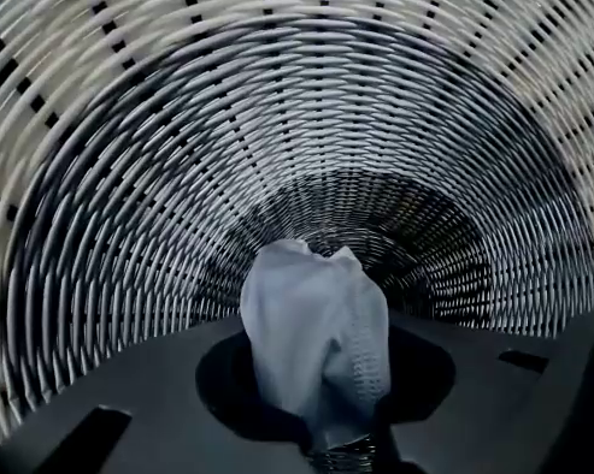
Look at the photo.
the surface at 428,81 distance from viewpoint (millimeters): 93
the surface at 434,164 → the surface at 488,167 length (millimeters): 63
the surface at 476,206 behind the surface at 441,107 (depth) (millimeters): 55
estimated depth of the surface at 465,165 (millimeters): 144
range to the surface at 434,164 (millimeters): 167
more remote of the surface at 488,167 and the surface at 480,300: surface at 480,300
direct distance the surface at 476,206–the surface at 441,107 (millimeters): 140
